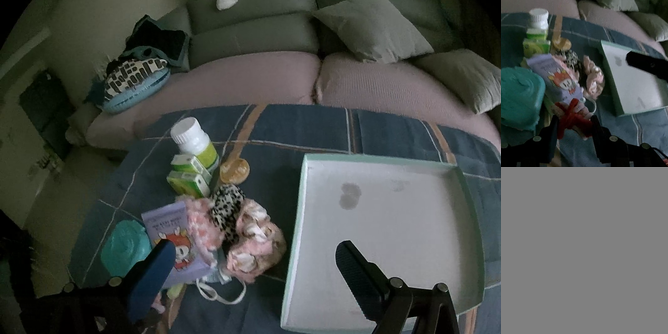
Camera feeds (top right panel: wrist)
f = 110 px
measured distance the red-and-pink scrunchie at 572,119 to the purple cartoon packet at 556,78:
79 mm.
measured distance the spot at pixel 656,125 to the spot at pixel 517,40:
479 mm.
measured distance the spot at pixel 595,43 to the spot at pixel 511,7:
481 mm.
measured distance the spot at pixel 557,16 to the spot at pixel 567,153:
468 mm.
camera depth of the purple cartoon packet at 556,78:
164 mm.
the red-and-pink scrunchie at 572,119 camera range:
106 mm.
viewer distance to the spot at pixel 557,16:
389 mm.
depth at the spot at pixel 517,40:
253 mm.
